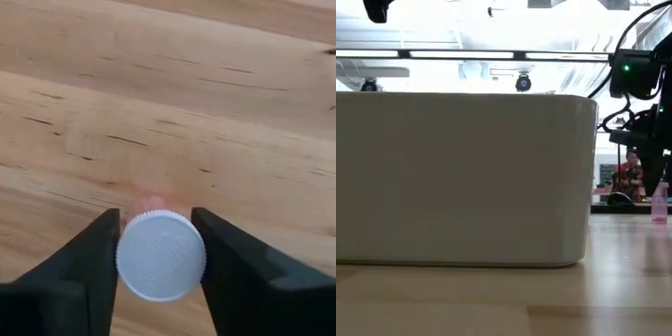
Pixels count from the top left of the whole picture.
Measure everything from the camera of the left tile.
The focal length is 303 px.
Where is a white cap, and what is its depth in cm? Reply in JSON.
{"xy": [159, 253], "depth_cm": 8.7}
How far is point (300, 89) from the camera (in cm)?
14.4
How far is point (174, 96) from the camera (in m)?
0.148
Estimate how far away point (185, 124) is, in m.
0.148
